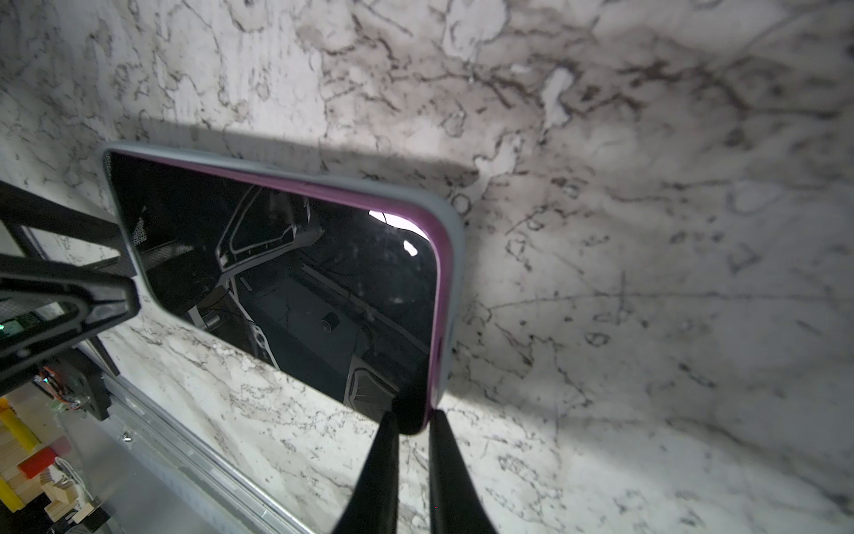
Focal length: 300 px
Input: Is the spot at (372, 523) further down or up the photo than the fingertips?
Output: down
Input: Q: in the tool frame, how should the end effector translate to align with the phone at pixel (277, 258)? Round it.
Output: left 4 centimetres, then up 4 centimetres
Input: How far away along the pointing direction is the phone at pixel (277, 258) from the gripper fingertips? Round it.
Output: approx. 3 centimetres
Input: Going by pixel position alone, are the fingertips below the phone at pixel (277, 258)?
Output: yes
